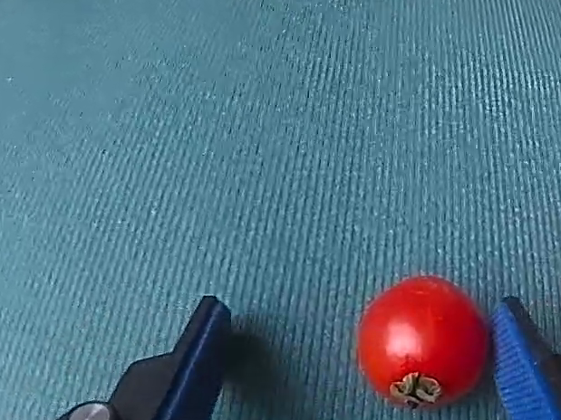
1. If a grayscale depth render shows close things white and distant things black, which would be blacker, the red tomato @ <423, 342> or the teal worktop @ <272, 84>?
the teal worktop
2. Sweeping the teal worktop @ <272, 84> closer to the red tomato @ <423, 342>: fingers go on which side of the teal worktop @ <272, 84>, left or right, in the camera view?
left
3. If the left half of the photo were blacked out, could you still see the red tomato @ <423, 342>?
yes
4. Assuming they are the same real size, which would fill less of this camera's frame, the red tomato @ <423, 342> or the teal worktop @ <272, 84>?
the teal worktop
